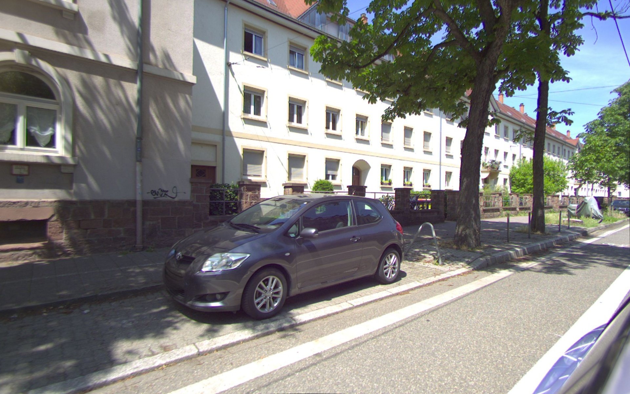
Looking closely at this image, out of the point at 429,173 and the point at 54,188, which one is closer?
the point at 54,188

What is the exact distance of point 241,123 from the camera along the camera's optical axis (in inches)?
622

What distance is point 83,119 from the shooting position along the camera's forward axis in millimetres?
6783

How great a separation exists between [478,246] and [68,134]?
980 cm

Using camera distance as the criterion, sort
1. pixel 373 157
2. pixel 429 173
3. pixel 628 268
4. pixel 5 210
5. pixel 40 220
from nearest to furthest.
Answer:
pixel 5 210 → pixel 40 220 → pixel 628 268 → pixel 373 157 → pixel 429 173

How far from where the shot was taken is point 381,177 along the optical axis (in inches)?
892

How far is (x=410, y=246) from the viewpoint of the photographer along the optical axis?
8290 mm

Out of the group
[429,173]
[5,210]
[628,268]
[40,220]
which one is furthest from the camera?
[429,173]

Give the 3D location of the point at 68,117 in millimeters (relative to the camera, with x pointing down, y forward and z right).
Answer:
(-1476, 6596, -4901)

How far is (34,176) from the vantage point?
6.30 meters

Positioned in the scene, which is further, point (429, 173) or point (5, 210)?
point (429, 173)

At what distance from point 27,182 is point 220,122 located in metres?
9.39

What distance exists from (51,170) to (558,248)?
44.5 feet

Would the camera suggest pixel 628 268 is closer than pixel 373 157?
Yes

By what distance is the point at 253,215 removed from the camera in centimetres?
549

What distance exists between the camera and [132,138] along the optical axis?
24.2 ft

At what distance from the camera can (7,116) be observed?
6.25m

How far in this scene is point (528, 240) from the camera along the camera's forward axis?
33.8 feet

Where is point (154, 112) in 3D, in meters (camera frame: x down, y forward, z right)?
(-1.84, 7.68, -3.69)

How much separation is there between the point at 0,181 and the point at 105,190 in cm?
165

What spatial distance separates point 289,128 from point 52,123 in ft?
39.0

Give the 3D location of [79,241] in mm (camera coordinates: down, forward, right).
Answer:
(954, 6694, -4747)

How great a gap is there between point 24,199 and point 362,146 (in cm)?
1787
